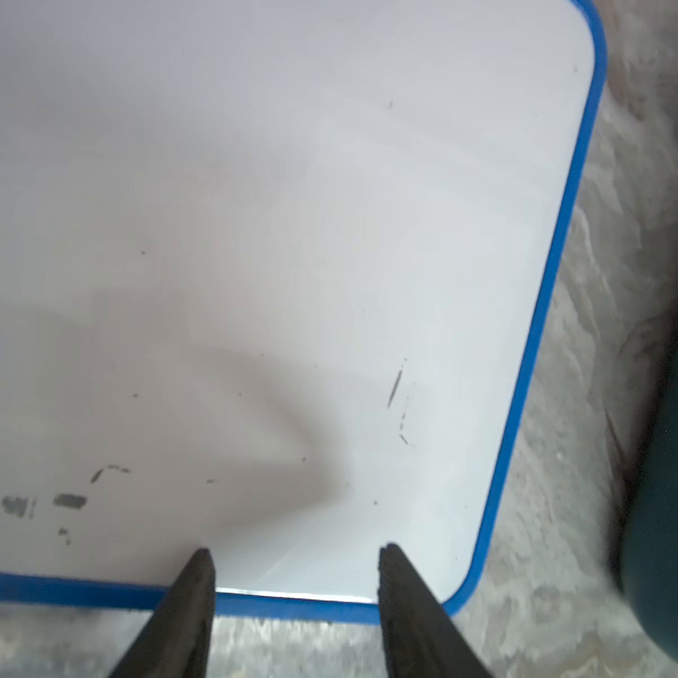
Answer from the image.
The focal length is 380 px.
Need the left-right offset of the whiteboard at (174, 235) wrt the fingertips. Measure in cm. Estimate: 3.0 cm left.
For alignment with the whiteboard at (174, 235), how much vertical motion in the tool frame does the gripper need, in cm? Roughly 6.9 cm up.
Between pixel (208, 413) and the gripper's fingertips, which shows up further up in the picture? In the picture, pixel (208, 413) appears further up.
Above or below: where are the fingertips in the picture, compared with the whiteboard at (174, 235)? In the picture, the fingertips are below the whiteboard at (174, 235).
